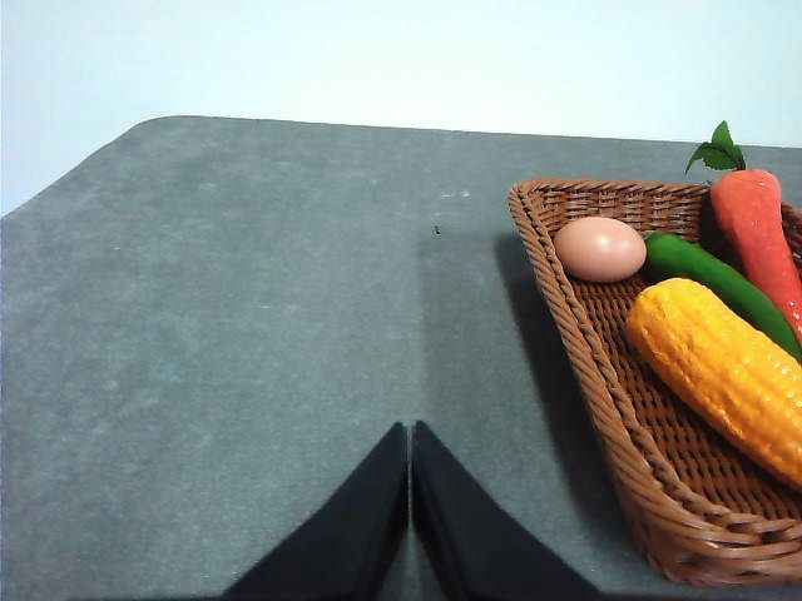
To push the corn off the nearer of the photo's left and right edges, which side of it do I poke, right or left?
=> left
If an ultrasonic sensor beside the lens pinged both, which echo would return first: the egg @ (x=600, y=249) or the corn?
=> the corn
Which way would a fan aimed from the egg @ (x=600, y=249) at the carrot push the air, left or right as seen by the camera?
=> right
Looking at this photo, which side of the corn holds the egg @ (x=600, y=249), left or right?
=> left
The wicker basket @ (x=590, y=374) lands on which side, left or right, if the image is flipped top-to-bottom?
=> right
Would a small pan to the left move the carrot closer to the edge of the picture?
=> yes
